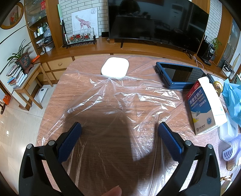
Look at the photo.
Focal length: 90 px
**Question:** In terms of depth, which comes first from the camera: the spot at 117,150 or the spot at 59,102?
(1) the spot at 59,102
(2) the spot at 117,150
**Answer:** (2)

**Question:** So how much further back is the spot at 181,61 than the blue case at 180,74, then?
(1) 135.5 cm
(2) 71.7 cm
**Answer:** (2)

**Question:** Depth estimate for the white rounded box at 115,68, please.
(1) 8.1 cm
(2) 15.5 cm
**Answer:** (2)

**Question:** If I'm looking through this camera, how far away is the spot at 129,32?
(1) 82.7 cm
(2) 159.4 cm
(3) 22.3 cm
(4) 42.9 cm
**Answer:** (1)

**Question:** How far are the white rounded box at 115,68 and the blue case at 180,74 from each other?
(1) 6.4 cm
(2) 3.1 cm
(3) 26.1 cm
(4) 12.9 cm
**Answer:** (4)

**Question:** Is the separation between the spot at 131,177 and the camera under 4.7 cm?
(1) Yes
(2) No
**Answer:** (2)

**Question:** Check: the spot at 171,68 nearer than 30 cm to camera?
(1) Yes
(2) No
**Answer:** (1)

